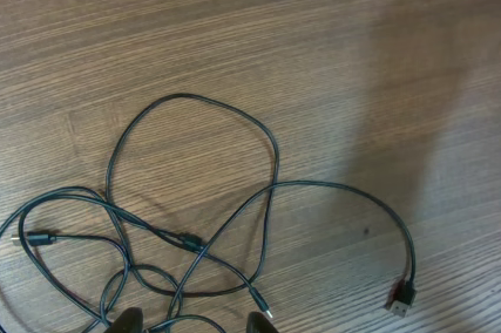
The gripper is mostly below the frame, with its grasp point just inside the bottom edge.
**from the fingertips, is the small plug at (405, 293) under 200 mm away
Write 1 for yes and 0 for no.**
0

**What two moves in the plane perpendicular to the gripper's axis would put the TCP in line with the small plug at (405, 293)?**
right by 196 mm; down by 170 mm

